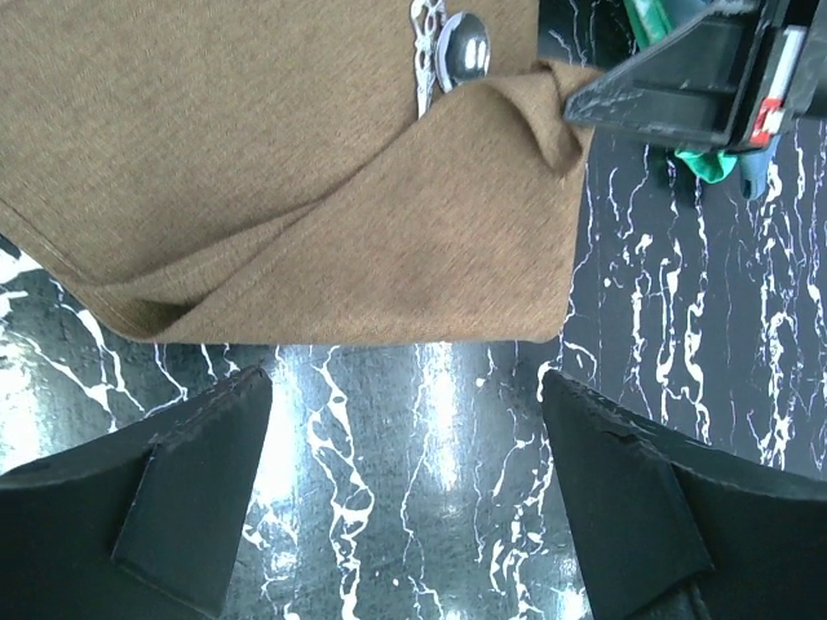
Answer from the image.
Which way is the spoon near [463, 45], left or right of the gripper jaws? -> right
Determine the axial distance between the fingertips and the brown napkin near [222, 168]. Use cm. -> 13.3 cm
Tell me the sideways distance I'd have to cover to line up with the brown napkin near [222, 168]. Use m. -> left: 0.094 m
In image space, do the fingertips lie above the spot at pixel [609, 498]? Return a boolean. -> true
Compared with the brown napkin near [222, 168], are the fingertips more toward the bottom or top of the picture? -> bottom
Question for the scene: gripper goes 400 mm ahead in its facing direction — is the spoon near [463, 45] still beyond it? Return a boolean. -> false
